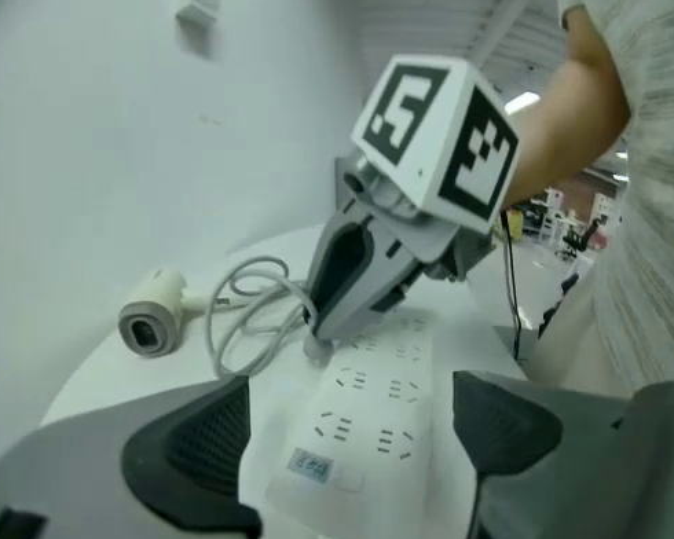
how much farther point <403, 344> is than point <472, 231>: 7.9 centimetres
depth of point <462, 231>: 11.2 centimetres
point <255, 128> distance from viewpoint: 52.2 centimetres
